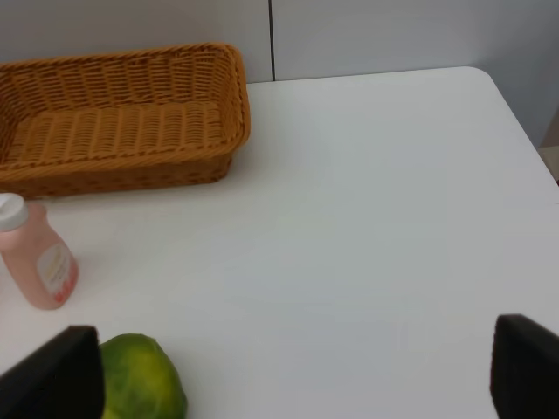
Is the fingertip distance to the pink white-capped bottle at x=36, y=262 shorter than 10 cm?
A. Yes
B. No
B.
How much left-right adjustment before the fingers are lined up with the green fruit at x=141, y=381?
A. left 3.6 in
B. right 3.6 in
A.
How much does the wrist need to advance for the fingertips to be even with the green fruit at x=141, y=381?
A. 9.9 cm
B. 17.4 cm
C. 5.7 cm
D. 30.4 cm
B.
